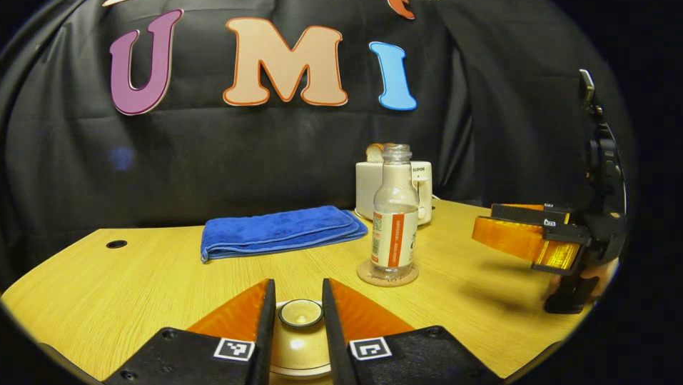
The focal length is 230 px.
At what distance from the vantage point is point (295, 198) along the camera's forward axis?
2.003ft

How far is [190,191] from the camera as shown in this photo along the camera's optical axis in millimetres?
484

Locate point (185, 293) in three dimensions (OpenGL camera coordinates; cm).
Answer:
(-18.9, -15.3, -21.4)

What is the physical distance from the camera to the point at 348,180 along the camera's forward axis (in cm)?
66.6

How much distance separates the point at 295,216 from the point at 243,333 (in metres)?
0.476

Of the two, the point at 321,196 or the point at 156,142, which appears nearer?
the point at 156,142

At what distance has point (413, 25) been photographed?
25.95 inches

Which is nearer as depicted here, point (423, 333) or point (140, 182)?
point (423, 333)

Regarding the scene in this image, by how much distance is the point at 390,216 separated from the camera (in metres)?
0.263

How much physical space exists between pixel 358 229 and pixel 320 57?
532 millimetres

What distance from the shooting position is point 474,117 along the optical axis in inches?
29.99

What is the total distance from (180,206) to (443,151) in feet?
2.966

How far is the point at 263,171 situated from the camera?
55.6 cm

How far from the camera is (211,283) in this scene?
0.837ft

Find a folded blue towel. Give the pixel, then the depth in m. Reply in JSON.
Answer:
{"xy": [280, 231], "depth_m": 0.461}

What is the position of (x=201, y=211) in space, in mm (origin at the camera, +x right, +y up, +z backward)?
(-356, -59, -507)

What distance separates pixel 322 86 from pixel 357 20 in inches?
13.55

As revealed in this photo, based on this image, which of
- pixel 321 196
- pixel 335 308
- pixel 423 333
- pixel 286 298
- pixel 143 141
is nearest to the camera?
pixel 423 333
